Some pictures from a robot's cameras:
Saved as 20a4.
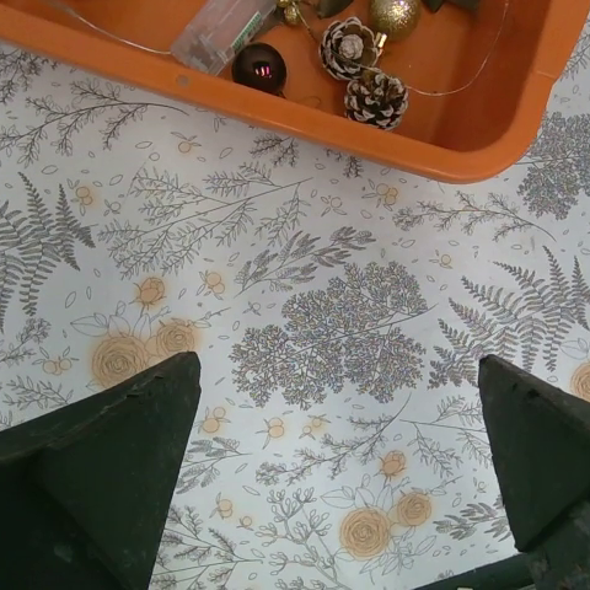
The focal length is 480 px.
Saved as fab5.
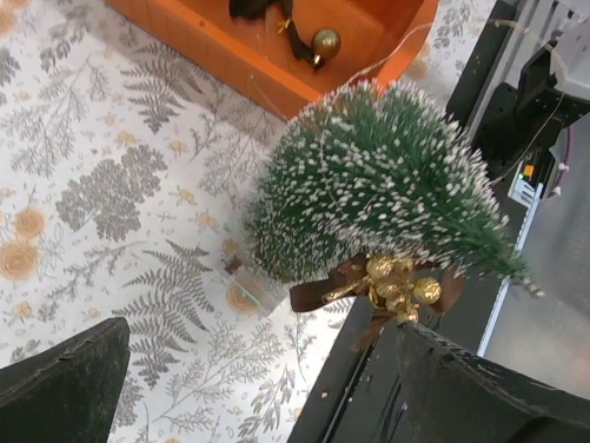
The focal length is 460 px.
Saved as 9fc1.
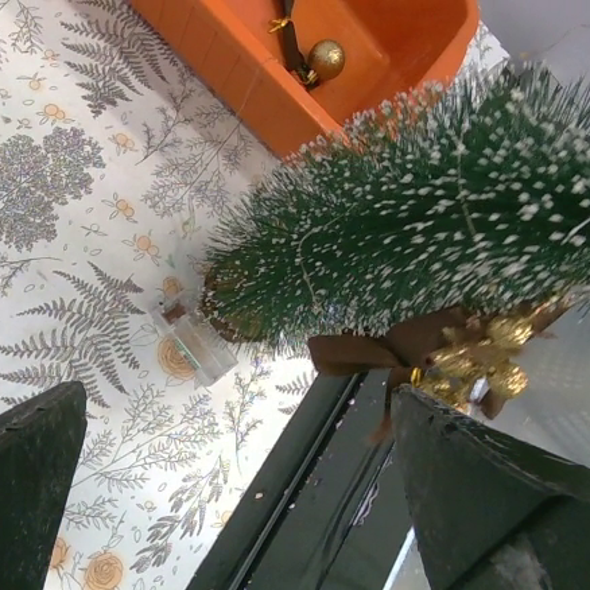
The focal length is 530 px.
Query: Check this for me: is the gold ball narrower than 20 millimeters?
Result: no
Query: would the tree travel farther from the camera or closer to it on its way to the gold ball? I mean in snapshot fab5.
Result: farther
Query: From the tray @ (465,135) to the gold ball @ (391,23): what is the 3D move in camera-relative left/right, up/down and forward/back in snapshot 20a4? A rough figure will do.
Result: 48 millimeters to the left, then 82 millimeters up, then 12 millimeters forward
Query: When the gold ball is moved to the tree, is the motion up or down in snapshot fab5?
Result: down
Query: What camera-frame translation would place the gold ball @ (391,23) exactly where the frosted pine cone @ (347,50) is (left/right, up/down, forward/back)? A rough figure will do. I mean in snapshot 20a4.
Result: 31 millimeters to the left, then 26 millimeters down, then 16 millimeters back
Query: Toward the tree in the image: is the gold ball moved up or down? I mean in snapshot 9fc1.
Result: down
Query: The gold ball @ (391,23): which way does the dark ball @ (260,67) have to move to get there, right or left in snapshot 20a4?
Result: right
